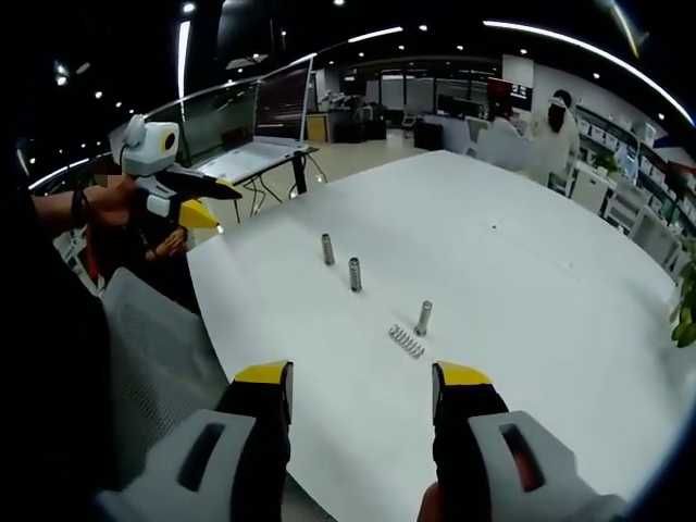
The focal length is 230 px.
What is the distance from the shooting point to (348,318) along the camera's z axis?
31.5cm

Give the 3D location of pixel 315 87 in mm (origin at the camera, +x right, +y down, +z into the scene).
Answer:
(-1019, -4454, 4422)

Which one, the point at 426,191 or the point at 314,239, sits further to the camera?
the point at 426,191

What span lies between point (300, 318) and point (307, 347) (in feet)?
0.165

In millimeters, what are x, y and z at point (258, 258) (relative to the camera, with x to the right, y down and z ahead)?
(-196, -15, 430)

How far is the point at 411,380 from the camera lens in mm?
240

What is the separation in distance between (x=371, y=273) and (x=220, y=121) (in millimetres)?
6335

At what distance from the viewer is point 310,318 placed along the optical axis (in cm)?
31.7

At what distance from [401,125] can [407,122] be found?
0.533 feet

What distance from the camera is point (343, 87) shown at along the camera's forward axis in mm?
4296

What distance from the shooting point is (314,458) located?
6.85 inches

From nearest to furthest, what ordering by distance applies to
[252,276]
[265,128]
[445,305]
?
1. [445,305]
2. [252,276]
3. [265,128]

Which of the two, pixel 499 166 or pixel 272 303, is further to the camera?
pixel 499 166

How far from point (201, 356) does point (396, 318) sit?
11.60 inches

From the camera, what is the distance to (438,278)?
0.359m

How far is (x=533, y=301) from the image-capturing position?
0.301m

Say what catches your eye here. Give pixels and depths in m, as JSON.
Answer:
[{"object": "loose spring", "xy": [406, 342], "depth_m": 0.278}]

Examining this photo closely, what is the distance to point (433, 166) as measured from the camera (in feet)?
2.645
